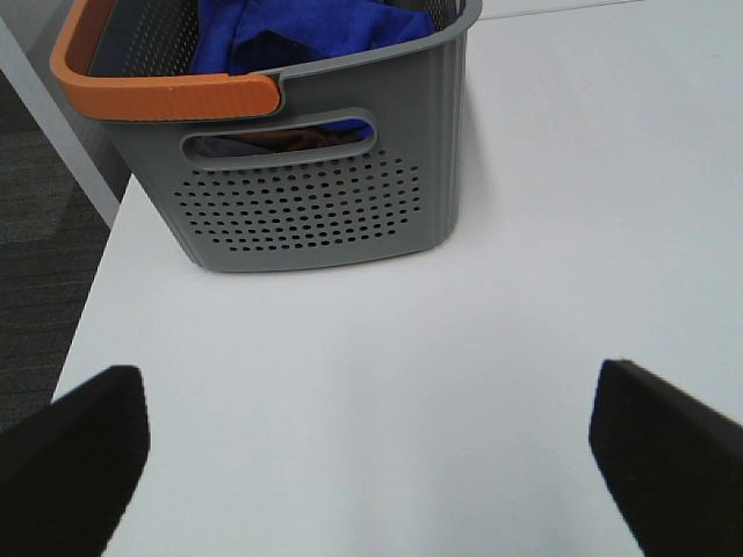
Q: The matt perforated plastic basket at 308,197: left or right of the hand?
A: Left.
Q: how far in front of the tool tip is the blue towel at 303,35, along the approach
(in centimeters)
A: 40.4 cm.
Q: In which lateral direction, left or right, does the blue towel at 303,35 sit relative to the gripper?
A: Left.
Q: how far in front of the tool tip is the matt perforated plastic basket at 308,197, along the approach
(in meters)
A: 0.279 m.
